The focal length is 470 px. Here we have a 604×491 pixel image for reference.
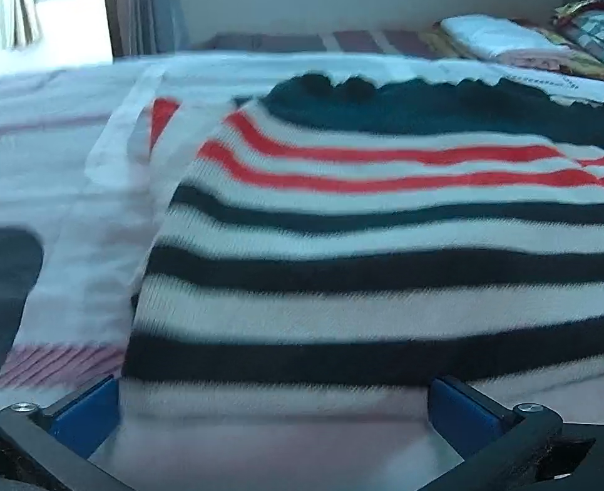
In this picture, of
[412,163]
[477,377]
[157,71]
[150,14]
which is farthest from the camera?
[150,14]

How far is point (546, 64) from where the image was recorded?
1.18 m

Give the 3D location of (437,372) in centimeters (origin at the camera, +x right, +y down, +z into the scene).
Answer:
(4.5, 4.2, 14.6)

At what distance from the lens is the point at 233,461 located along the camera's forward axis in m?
0.13

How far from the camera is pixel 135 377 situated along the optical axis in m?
0.14

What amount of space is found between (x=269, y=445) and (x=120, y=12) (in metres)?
1.79

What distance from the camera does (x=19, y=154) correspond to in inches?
10.95

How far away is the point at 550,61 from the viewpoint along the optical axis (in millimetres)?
1182

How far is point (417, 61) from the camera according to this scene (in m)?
0.43

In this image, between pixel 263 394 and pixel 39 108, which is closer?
pixel 263 394

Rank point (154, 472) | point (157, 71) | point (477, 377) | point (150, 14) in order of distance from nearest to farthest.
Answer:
point (154, 472) → point (477, 377) → point (157, 71) → point (150, 14)

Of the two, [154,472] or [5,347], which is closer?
[154,472]

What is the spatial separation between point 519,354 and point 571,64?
1417mm

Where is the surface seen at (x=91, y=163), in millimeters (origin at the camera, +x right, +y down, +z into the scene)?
(-129, -52, 265)

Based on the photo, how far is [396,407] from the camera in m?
0.14

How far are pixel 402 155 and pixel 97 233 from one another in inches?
6.32

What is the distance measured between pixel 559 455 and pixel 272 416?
89 mm

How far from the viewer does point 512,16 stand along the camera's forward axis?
1.72 m

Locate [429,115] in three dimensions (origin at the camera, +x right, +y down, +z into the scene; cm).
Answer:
(8.9, -9.0, 30.7)

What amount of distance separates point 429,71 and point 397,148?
0.21m

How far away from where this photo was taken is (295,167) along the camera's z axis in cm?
22.3

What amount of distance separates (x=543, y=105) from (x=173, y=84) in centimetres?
31.1

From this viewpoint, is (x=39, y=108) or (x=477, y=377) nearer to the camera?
(x=477, y=377)
